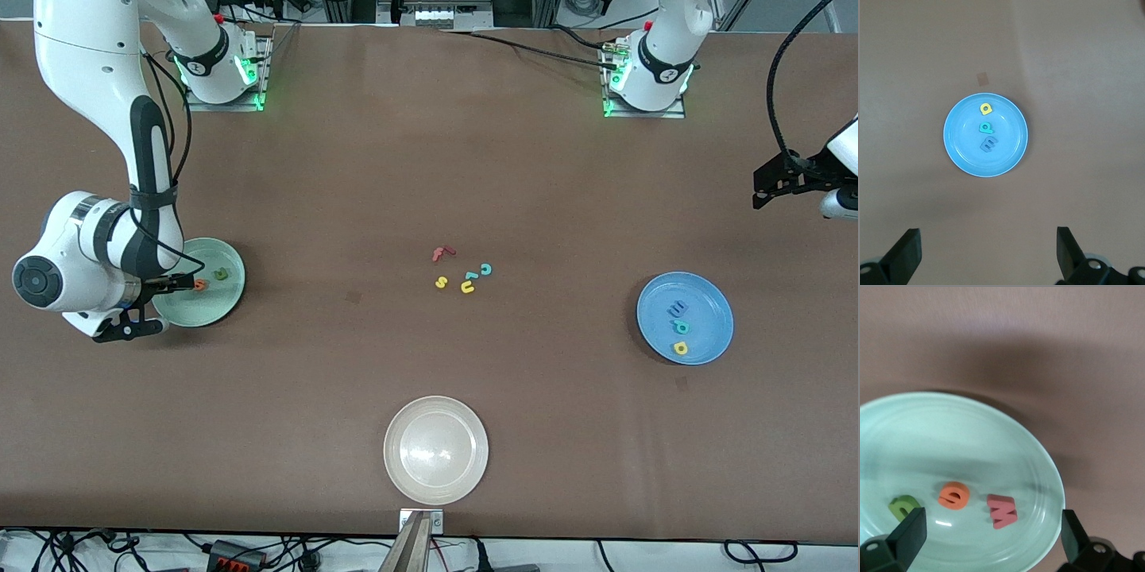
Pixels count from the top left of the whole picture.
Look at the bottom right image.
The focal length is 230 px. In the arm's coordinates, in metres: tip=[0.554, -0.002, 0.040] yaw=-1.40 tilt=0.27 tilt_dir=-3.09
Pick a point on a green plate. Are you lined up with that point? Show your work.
Green plate: pixel (891, 434)
Going straight down, the gripper lands at: (999, 483)
Offset right in the picture ≈ -0.084 m
Offset up in the picture ≈ 0.046 m
Picture right, in the arm's axes = (cos(yaw), sin(yaw)) = (cos(-1.40), sin(-1.40)) = (0.170, -0.985)
Picture up, in the arm's axes = (-sin(yaw), cos(yaw)) = (0.985, 0.170)
Move = offset right · picture right + offset up · picture up = -0.084 · (0.170, -0.985) + 0.046 · (0.985, 0.170) = (0.031, 0.091) m
New position = tip + move = (0.554, -0.002) + (0.031, 0.091) = (0.585, 0.089) m
Distance to move = √(0.031² + 0.091²) = 0.096 m
Lined up (within 0.02 m)? 0.096 ≥ 0.02, so no
